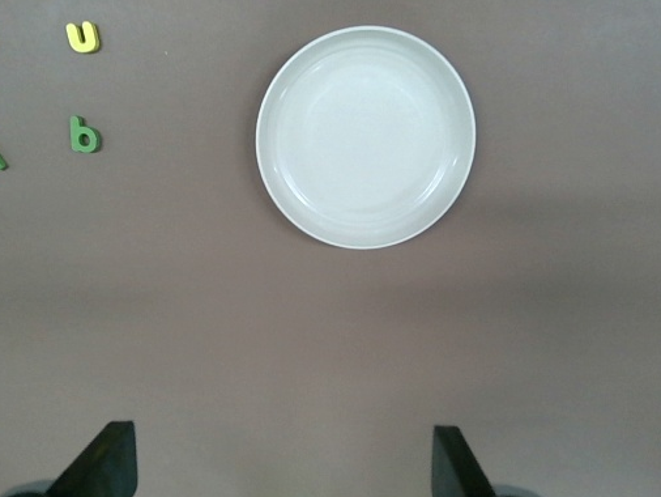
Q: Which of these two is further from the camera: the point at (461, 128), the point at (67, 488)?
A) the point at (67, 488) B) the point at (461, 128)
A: B
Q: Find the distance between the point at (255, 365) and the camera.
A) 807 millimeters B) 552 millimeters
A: B
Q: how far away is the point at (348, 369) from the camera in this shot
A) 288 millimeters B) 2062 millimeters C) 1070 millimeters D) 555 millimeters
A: D
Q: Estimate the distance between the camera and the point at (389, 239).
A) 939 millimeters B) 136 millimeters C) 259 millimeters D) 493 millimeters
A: D
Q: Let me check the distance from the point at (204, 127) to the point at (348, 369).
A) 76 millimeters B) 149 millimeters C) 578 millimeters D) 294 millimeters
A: D
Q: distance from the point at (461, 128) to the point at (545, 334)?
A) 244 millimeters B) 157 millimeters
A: A
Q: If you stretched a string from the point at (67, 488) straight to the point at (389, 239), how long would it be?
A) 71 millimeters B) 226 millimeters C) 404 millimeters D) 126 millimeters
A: C
